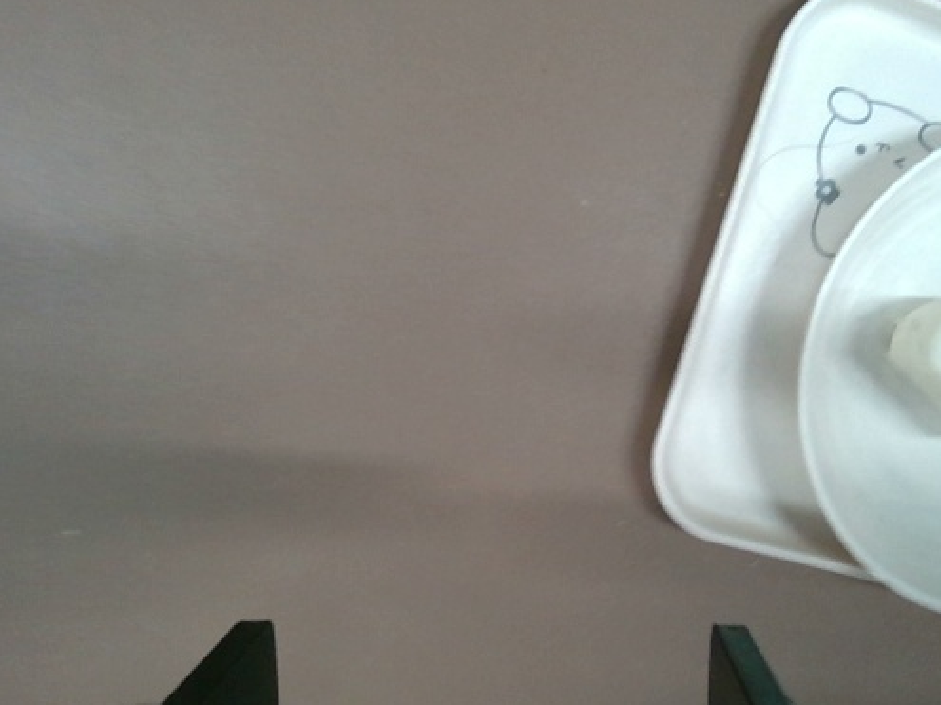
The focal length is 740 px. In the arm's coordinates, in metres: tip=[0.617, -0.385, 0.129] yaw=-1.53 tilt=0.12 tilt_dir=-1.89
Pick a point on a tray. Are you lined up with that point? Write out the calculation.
Tray: at (742, 420)
Going straight down, the gripper lands at: (474, 504)
Gap right in the image ≈ 0.108 m
Gap up in the image ≈ 0.031 m
Image right, in the arm's axes = (cos(yaw), sin(yaw)) = (cos(-1.53), sin(-1.53)) = (0.041, -0.999)
Image up, in the arm's axes = (-sin(yaw), cos(yaw)) = (0.999, 0.041)
Move = gap right × image right + gap up × image up = 0.108 × (0.041, -0.999) + 0.031 × (0.999, 0.041) = (0.035, -0.107) m
New position = tip + move = (0.617, -0.385) + (0.035, -0.107) = (0.652, -0.492) m
Distance to move = √(0.035² + (-0.107)²) = 0.113 m
Lined up (within 0.02 m)? 0.113 ≥ 0.02, so no
